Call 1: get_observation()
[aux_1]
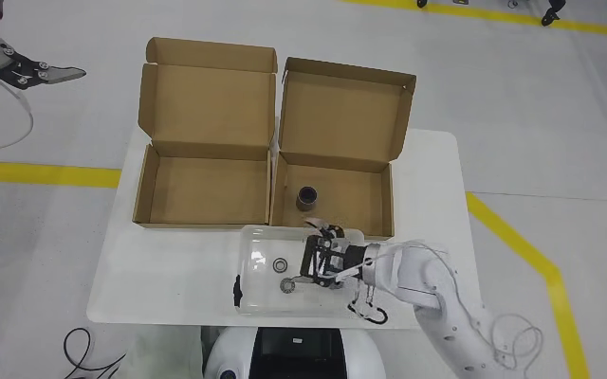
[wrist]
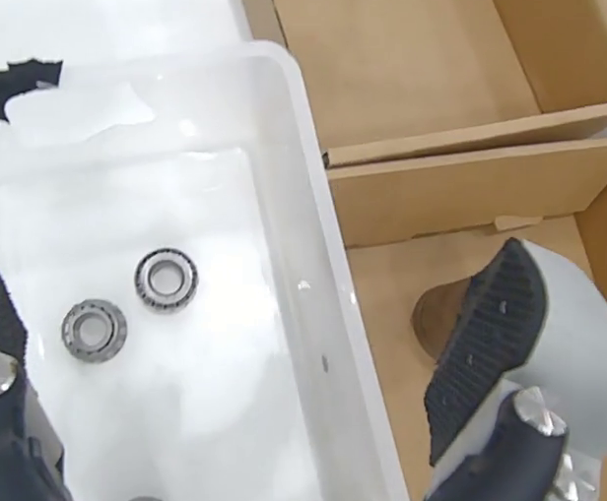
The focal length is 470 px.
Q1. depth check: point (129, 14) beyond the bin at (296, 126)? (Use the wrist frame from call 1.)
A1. Yes

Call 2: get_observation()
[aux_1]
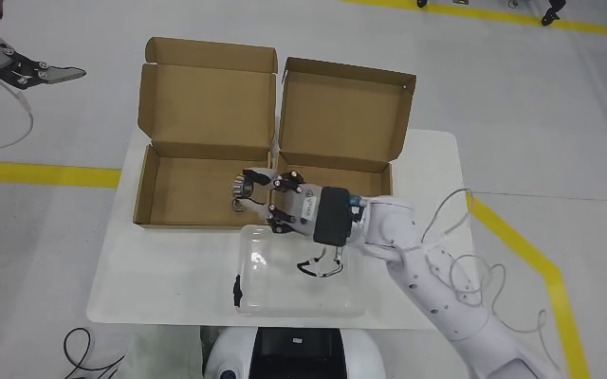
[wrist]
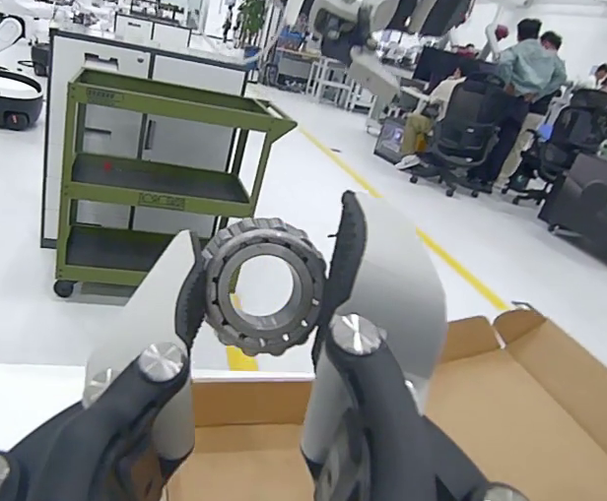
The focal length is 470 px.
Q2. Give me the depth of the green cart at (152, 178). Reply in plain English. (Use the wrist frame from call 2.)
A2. It's 157.8 cm away.

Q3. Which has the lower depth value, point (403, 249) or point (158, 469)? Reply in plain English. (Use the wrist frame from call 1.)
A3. It's point (158, 469).

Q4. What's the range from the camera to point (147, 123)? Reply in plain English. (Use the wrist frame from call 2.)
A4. 162.7 cm.

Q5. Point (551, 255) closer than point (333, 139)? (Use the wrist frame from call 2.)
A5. Yes

